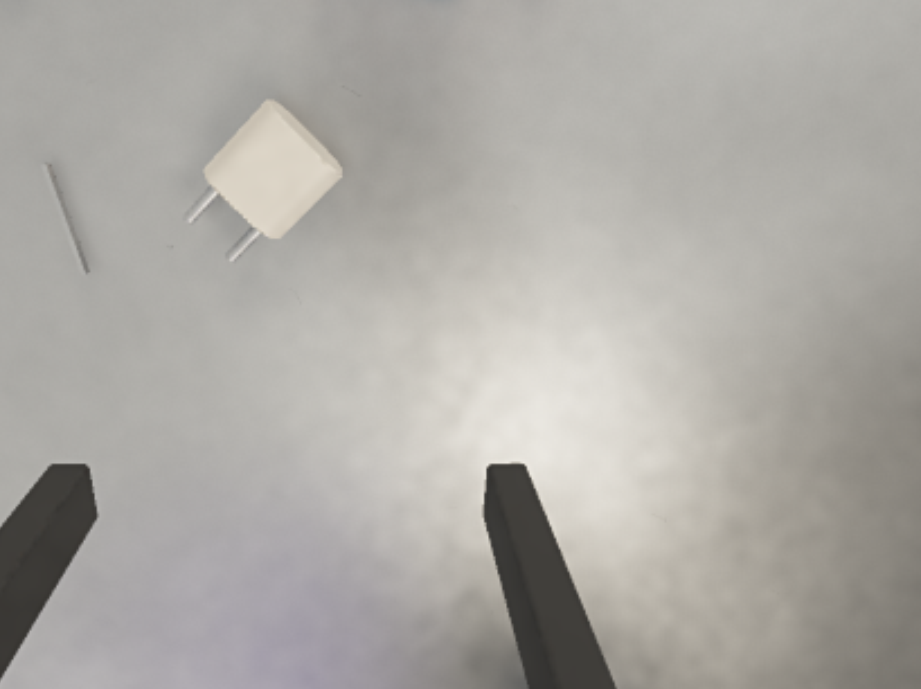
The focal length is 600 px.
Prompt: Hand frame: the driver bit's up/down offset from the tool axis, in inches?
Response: 0.6 inches up

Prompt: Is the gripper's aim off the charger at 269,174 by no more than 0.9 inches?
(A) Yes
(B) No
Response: (B)

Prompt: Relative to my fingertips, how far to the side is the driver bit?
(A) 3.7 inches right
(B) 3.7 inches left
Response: (B)

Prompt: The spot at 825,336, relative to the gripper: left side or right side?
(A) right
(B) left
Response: (A)

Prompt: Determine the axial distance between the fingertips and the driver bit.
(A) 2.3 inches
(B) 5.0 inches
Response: (B)

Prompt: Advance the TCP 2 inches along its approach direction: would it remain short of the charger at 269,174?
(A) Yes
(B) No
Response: (A)

